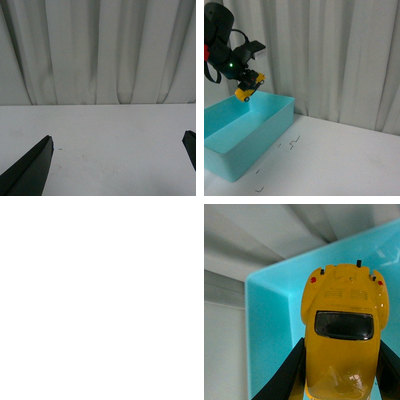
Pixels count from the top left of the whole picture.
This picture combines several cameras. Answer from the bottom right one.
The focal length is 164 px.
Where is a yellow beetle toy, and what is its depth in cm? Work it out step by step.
Pixel: (343, 334)
Edge pixels: (305, 330), (381, 330)
Apparent span = 381 - 305 = 76 px
Real span: about 3.6 cm
Distance from the camera = focal length * real span / apparent span = 164 * 3.6 / 76 = 7.8 cm
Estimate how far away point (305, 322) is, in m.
0.09
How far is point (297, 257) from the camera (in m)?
0.21
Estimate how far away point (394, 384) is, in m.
0.07
